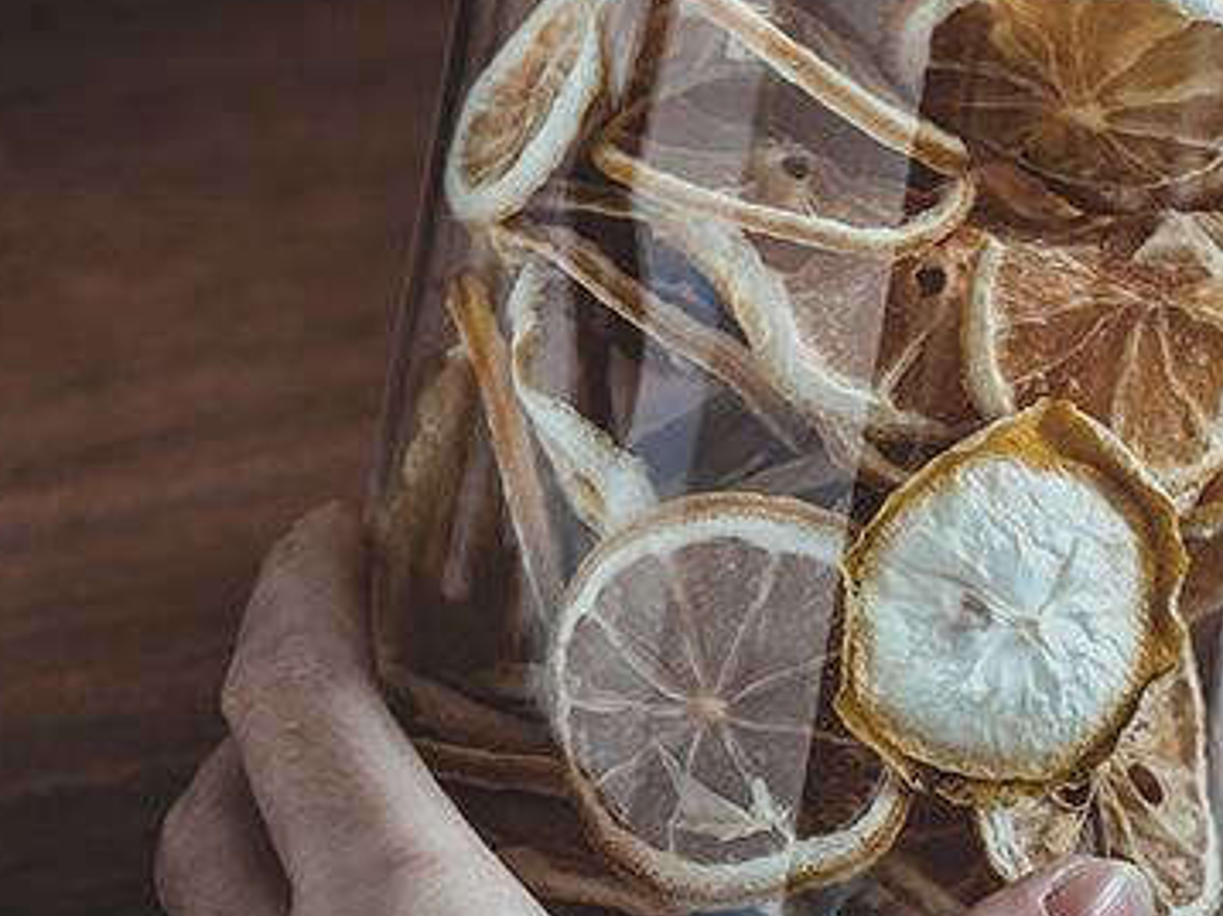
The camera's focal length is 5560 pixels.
(1) How far apart are pixel (1067, 897) and the dried lemon slice @ (1012, 610) in real space, point to point? No need to be exact. Reply in plain English.
Solution: The distance is about 4 centimeters.
(2) How far apart are pixel (117, 866) and pixel (254, 295) in real space, point to point? No need to be exact. Reply in plain English.
Solution: The distance is about 11 centimeters.
(3) How far away does the dried lemon slice @ (1012, 610) sit from the point where this was shot? No need to be exact. Reply in plain English.
Solution: Somewhere near 60 centimeters.
(4) For this image, is the camera closer to pixel (254, 295) or not, when compared with pixel (237, 842)? Reply YES or NO.
Solution: NO
(5) Checking: how far is pixel (117, 866) from my camera right now? No need to be exact. Reply in plain English.
Solution: 68 centimeters.
